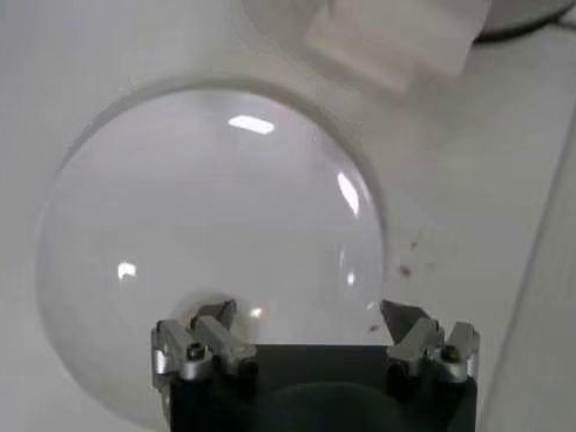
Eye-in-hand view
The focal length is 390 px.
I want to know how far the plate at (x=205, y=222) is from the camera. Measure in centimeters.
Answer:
roughly 36.8 cm
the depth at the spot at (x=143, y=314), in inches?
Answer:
roughly 14.2 in
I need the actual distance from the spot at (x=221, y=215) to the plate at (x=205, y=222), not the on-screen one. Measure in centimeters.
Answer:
roughly 1.6 cm
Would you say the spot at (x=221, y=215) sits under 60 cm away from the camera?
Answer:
yes
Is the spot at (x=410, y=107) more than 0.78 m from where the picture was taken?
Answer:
no
